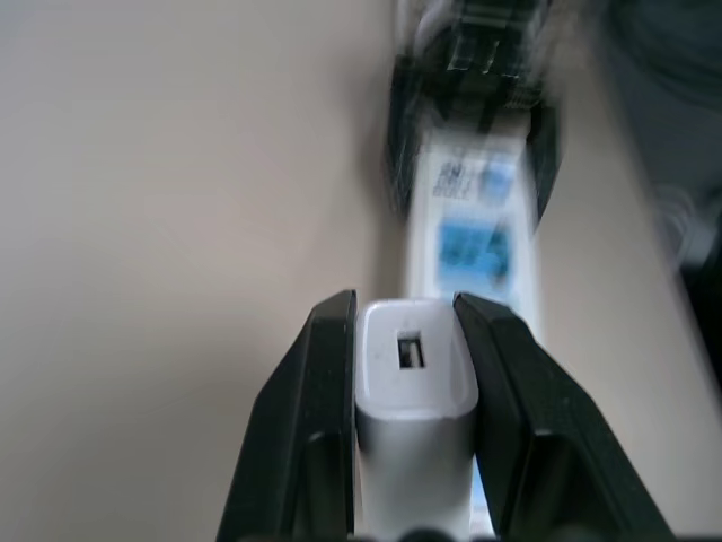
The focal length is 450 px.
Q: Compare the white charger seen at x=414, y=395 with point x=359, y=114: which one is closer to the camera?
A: The white charger seen at x=414, y=395 is closer to the camera.
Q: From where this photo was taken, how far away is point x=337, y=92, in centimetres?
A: Its depth is about 26.6 centimetres.
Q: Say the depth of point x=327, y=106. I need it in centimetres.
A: Depth: 26.0 centimetres.
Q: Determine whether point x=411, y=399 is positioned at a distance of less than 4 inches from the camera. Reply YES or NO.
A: YES.
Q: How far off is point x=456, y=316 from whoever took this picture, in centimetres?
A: About 9.2 centimetres.
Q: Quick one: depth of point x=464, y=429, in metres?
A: About 0.074 metres.
